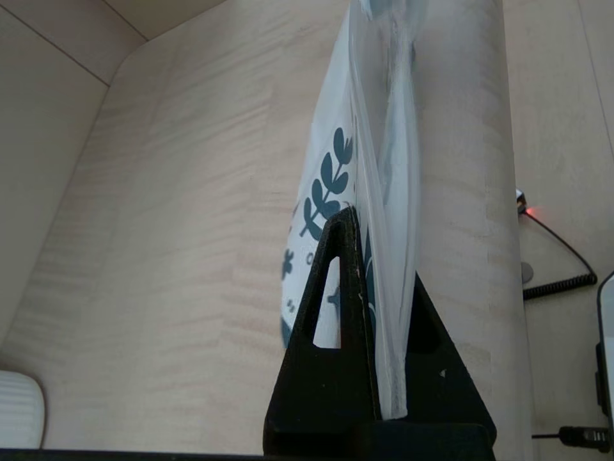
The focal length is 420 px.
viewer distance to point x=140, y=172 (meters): 0.328
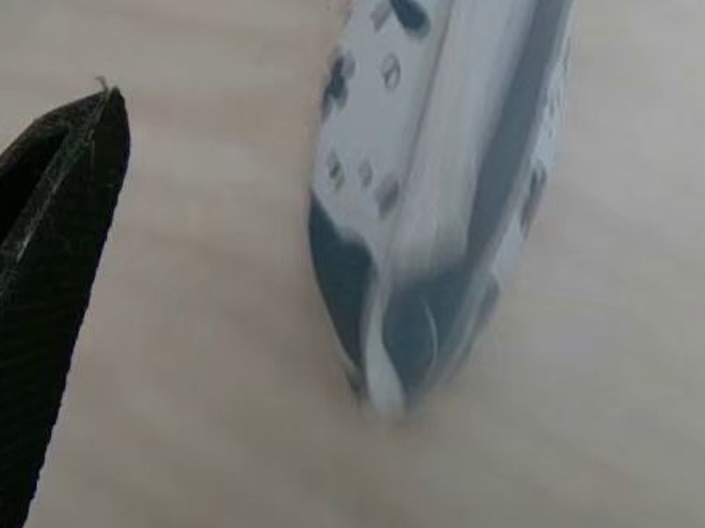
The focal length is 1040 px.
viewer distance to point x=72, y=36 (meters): 0.208
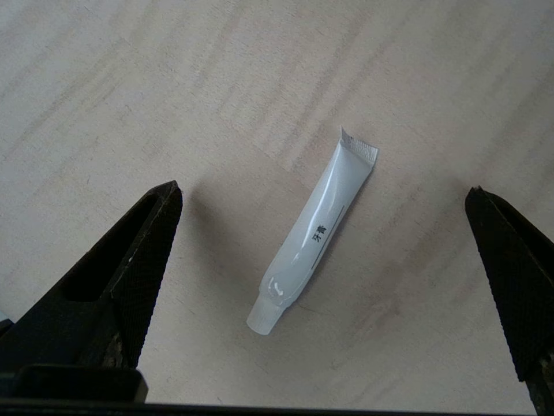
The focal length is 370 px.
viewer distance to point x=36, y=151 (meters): 0.140
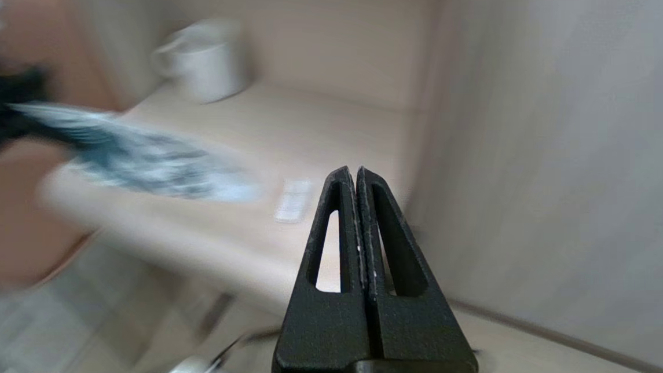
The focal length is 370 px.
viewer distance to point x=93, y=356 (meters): 1.130
